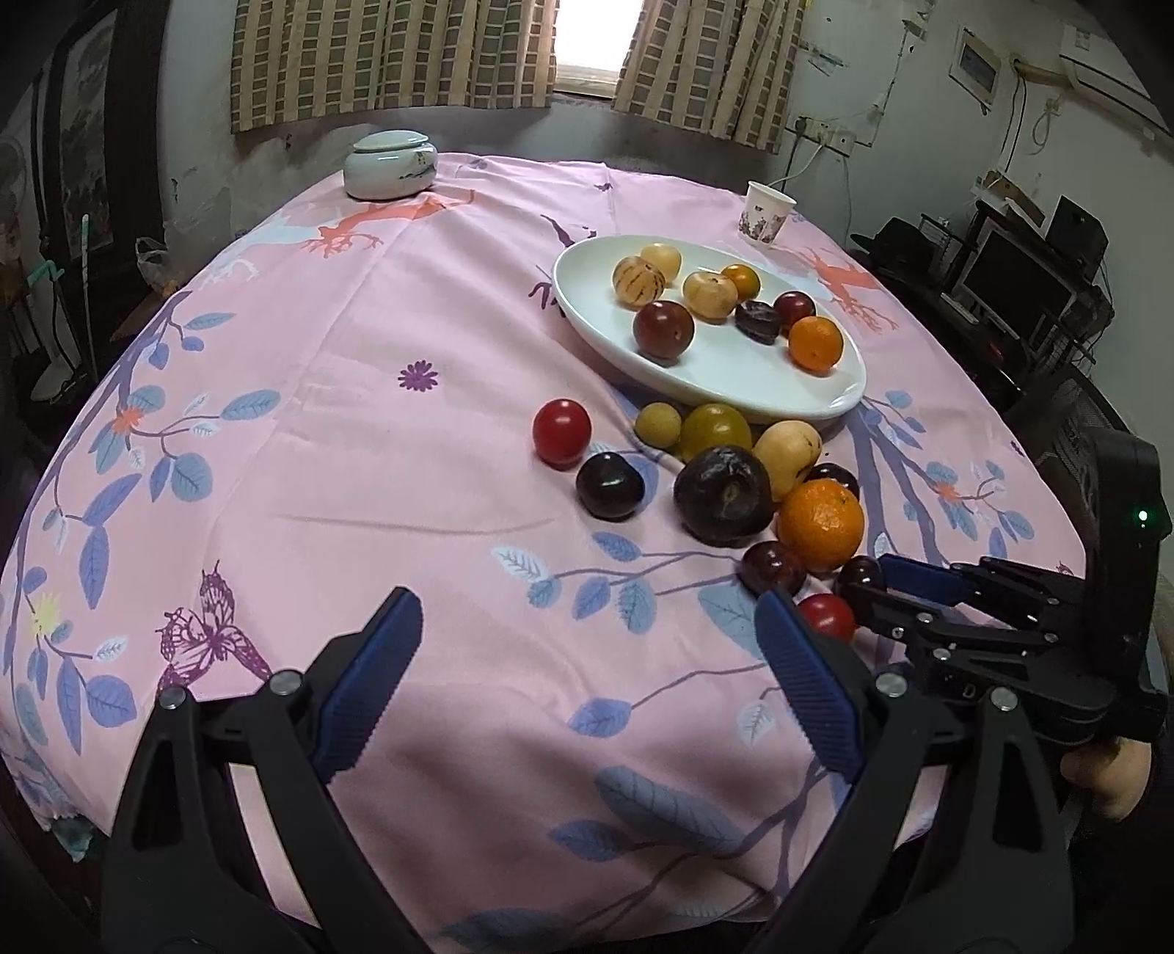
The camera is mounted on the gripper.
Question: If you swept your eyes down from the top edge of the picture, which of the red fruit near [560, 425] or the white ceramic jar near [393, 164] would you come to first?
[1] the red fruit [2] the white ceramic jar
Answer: 2

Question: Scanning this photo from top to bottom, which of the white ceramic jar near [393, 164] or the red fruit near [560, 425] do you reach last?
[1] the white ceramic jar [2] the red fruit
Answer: 2

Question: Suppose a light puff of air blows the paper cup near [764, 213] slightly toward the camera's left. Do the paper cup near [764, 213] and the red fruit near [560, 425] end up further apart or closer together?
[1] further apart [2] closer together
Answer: 2

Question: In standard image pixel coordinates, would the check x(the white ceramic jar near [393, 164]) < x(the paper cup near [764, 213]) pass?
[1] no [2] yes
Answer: 2

